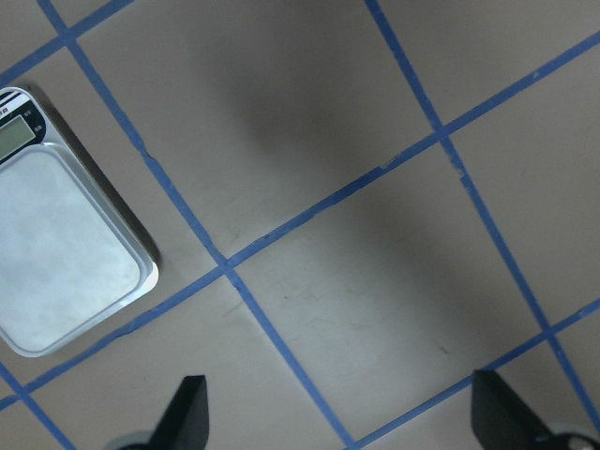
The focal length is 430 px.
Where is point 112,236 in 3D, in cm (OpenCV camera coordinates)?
(-16.0, 0.8, 36.8)

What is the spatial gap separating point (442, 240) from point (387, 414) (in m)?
0.193

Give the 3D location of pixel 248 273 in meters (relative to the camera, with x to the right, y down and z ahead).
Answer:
(-0.052, 0.045, 0.420)

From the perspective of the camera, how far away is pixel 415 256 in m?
0.427

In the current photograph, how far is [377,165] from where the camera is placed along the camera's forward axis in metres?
0.408

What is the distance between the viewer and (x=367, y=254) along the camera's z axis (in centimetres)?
42.4

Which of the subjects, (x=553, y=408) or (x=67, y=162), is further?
(x=553, y=408)

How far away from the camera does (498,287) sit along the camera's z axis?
43.9 cm

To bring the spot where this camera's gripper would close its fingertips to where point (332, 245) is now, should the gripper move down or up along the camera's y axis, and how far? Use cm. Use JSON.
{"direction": "up", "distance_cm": 4.0}

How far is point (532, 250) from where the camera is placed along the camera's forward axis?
43.4 centimetres

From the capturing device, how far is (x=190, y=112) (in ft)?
1.275

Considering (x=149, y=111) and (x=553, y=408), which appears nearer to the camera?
(x=149, y=111)

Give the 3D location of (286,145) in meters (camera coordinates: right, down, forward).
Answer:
(-0.015, -0.074, 0.400)

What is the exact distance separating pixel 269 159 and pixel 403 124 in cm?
12.8

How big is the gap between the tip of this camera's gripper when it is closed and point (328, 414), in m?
0.324

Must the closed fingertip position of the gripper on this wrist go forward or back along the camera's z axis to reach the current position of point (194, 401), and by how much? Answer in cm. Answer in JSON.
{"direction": "back", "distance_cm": 3.1}

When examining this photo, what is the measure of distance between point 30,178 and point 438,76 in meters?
0.362

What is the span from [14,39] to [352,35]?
0.954 ft

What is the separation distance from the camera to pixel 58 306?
0.376 metres

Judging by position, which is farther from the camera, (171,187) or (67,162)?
(171,187)

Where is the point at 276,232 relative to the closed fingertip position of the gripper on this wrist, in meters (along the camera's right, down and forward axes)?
(-0.038, -0.052, 0.254)

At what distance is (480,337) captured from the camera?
0.448 metres

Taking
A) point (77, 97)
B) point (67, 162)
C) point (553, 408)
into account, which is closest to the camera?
point (67, 162)

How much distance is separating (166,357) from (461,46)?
40.6cm

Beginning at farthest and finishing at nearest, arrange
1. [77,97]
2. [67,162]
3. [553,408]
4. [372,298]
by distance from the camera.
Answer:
[553,408]
[372,298]
[77,97]
[67,162]

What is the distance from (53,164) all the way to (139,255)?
10.0 centimetres

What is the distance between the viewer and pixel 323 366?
1.452ft
